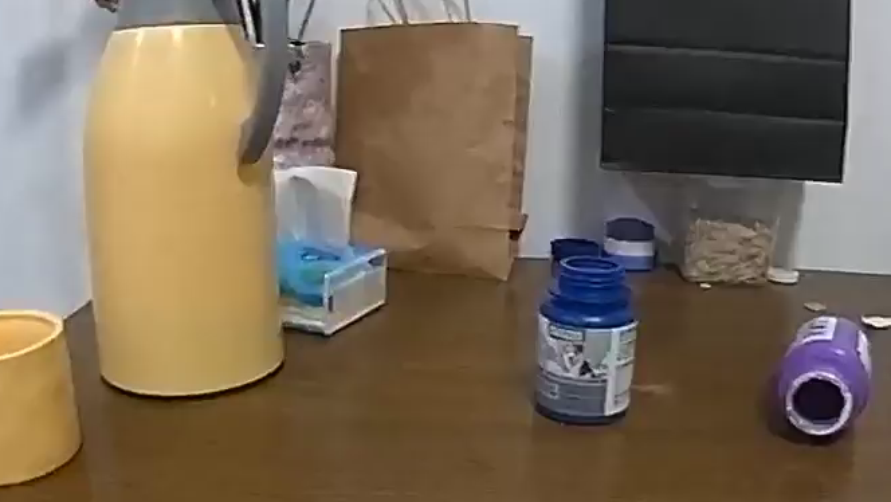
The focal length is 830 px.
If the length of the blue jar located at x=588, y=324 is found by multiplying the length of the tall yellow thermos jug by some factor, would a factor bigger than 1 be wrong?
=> Yes.
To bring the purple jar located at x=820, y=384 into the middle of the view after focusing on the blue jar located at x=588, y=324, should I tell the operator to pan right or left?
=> Right.
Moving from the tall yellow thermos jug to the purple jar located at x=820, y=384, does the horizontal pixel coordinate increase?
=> Yes.
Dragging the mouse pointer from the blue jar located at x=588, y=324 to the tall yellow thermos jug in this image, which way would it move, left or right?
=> Left.
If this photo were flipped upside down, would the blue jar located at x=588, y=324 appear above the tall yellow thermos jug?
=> Yes.
